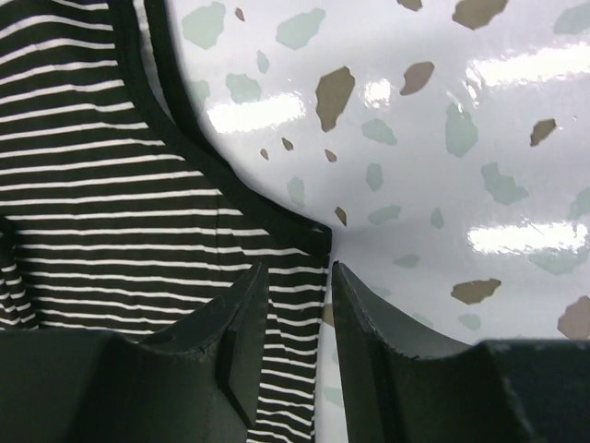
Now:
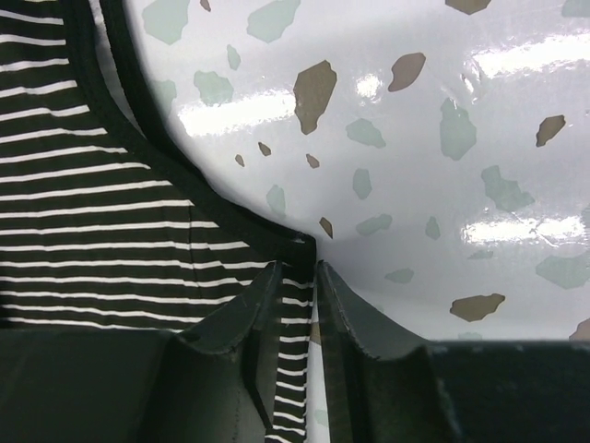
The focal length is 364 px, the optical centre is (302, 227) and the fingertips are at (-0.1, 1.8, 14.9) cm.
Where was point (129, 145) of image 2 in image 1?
[167, 138]
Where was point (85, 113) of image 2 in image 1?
[129, 110]
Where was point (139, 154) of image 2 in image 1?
[175, 147]
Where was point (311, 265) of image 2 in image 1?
[326, 253]
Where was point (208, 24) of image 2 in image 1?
[241, 32]
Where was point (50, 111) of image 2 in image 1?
[95, 106]
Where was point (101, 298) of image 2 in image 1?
[129, 280]
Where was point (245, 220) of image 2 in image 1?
[268, 209]
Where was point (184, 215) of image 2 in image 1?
[212, 203]
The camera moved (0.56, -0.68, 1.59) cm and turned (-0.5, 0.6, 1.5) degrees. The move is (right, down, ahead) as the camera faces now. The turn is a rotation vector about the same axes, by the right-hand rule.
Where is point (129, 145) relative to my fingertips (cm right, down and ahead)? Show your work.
Same point in image 1: (167, 138)
Lens distortion: small
With the camera's turn undone = (167, 138) rotated by (0.5, -0.6, -1.5) degrees = (160, 138)
Disparity in x = 160 − 129 = 31 px
Pixels from centre = 160 − 302 = -142 px
Depth = (focal length × move right − pixels from centre × move ahead) ÷ disparity = (364 × 0.56 − (-142) × 1.59) ÷ 31 = (203.84 − (-225.78)) ÷ 31 = 429.62 ÷ 31 = 13.9 cm
Right of the camera = (x − centre x) × depth ÷ focal length = (129 − 302) × 13.9 ÷ 364 = -6.6 cm
Down from the camera = (y − centre y) × depth ÷ focal length = (145 − 227) × 13.9 ÷ 364 = -3.1 cm
From the fingertips = (right, down, depth) − fingertips = (-6.6, -3.1, 13.9) − (-0.1, 1.8, 14.9) = (-6.5, -4.9, -1.0) cm
Would the fingertips close on that exact spot? no
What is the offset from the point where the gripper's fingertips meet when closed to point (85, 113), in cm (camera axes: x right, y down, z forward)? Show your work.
Same point in image 1: (129, 110)
Lens distortion: small
With the camera's turn undone = (129, 110) rotated by (0.5, -0.6, -1.5) degrees = (121, 111)
Disparity in x = 121 − 85 = 36 px
Pixels from centre = 121 − 302 = -181 px
Depth = (focal length × move right − pixels from centre × move ahead) ÷ disparity = (364 × 0.56 − (-181) × 1.59) ÷ 36 = (203.84 − (-287.79)) ÷ 36 = 491.63 ÷ 36 = 13.7 cm
Right of the camera = (x − centre x) × depth ÷ focal length = (85 − 302) × 13.7 ÷ 364 = -8.2 cm
Down from the camera = (y − centre y) × depth ÷ focal length = (113 − 227) × 13.7 ÷ 364 = -4.3 cm
From the fingertips = (right, down, depth) − fingertips = (-8.2, -4.3, 13.7) − (-0.1, 1.8, 14.9) = (-8.1, -6.1, -1.2) cm
Would the fingertips close on that exact spot? no
